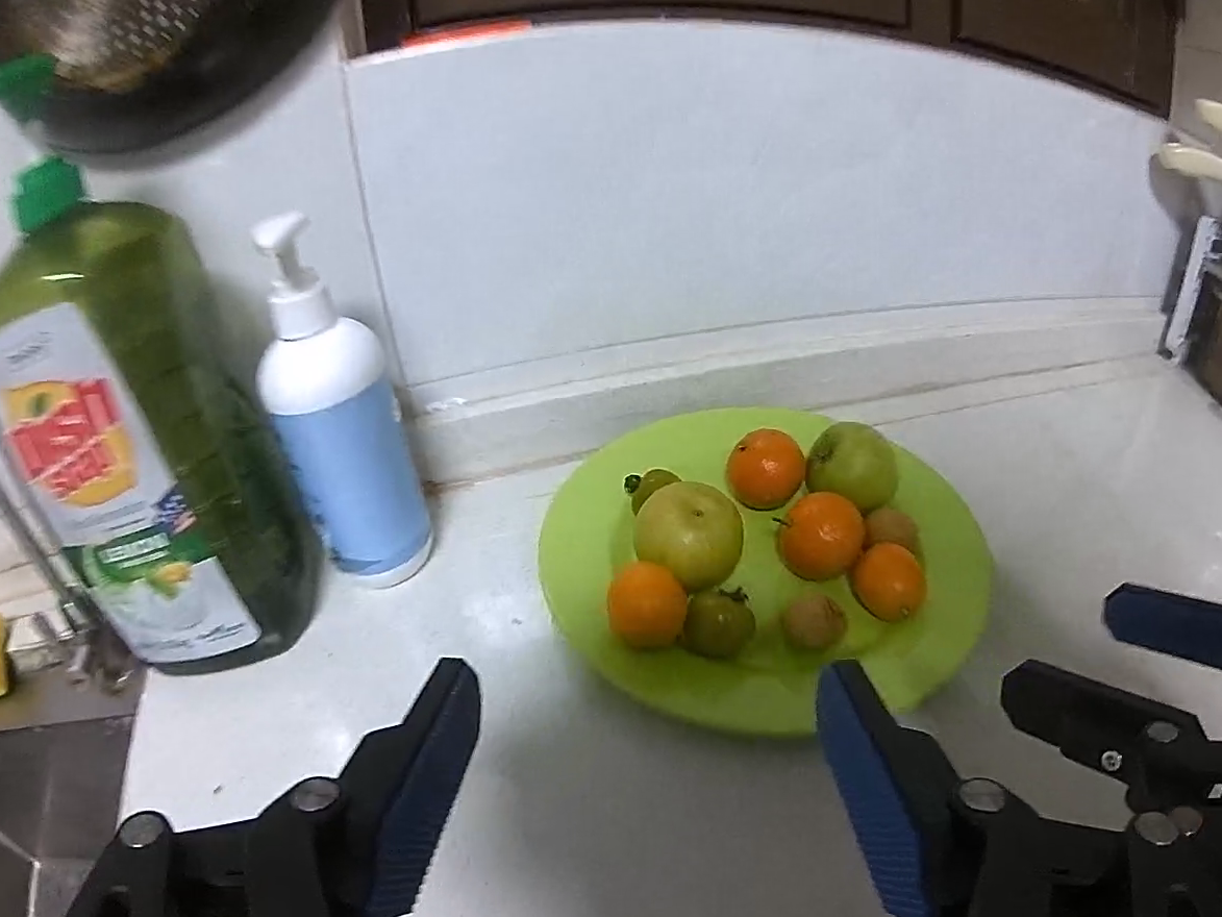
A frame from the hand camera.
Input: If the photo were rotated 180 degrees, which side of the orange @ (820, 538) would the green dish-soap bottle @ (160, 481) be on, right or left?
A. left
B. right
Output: B. right
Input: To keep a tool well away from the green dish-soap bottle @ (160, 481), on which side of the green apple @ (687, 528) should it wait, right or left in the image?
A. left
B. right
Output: B. right
